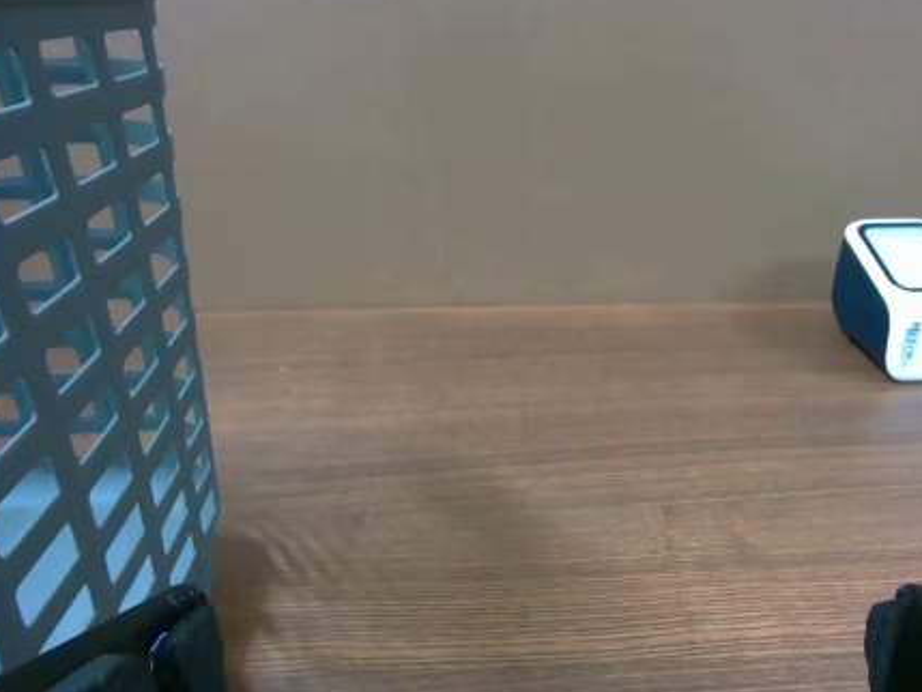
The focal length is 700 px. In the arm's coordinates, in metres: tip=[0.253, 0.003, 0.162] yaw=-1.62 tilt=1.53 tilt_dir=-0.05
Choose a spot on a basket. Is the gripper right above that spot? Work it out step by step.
Basket: pixel (11, 338)
Where the gripper would land: below the picture
Offset right in the picture ≈ -0.127 m
Offset up in the picture ≈ 0.079 m
Picture right, in the arm's axes = (cos(yaw), sin(yaw)) = (cos(-1.62), sin(-1.62)) = (-0.049, -0.999)
Picture up, in the arm's axes = (-sin(yaw), cos(yaw)) = (0.999, -0.049)
Move = offset right * picture right + offset up * picture up = -0.127 * (-0.049, -0.999) + 0.079 * (0.999, -0.049) = (0.085, 0.123) m
New position = tip + move = (0.253, 0.003) + (0.085, 0.123) = (0.338, 0.126) m
Distance to move = sqrt(0.085^2 + 0.123^2) = 0.150 m
Lined up (within 0.02 m)? 0.150 >= 0.02, so no
